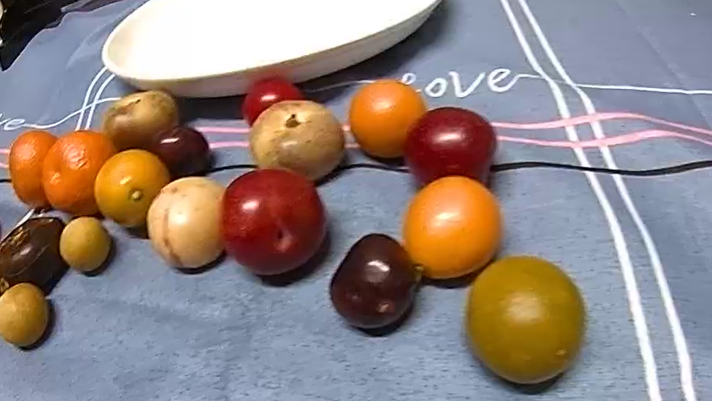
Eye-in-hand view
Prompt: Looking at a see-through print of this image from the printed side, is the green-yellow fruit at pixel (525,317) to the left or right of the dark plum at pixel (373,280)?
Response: right

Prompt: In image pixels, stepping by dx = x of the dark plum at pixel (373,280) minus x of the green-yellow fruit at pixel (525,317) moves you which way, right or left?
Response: left

